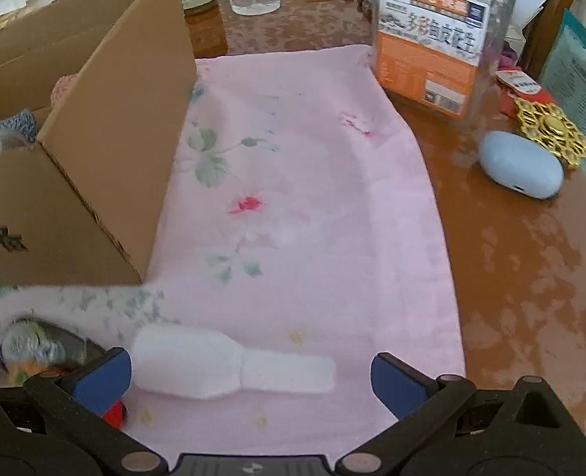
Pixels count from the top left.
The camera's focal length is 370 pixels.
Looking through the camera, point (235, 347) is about 7 inches away.
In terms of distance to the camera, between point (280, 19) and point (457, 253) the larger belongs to point (280, 19).
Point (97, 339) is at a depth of 7 inches.
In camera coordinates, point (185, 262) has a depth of 8 inches.
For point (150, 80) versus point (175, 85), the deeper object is point (175, 85).
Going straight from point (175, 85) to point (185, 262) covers 5 inches.
